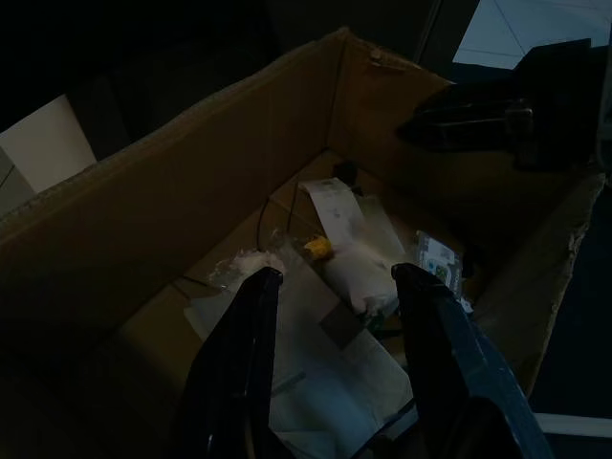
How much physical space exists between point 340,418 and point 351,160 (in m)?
0.32

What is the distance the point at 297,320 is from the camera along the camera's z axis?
36.0cm

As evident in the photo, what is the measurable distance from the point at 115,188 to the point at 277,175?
21.6 cm

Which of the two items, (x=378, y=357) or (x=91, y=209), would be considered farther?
(x=378, y=357)

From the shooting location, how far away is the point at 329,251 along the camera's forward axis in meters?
0.39

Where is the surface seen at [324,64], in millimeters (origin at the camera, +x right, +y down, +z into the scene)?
(16, -171, 412)

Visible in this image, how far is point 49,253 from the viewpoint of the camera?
0.825 feet

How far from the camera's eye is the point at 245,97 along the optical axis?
0.33 m

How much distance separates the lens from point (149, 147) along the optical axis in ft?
0.91

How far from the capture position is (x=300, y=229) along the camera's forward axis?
0.43 meters

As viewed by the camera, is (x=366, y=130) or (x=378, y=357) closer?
(x=378, y=357)

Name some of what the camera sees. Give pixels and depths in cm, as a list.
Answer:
- white slip [335, 205]: 42.1 cm

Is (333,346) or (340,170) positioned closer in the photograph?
(333,346)

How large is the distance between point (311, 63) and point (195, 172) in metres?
0.16

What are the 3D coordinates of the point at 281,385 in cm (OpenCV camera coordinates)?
(-2.4, 13.3, 33.1)

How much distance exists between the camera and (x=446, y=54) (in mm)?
532

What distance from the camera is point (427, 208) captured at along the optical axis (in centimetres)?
49.2

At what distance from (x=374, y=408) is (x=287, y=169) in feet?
0.91
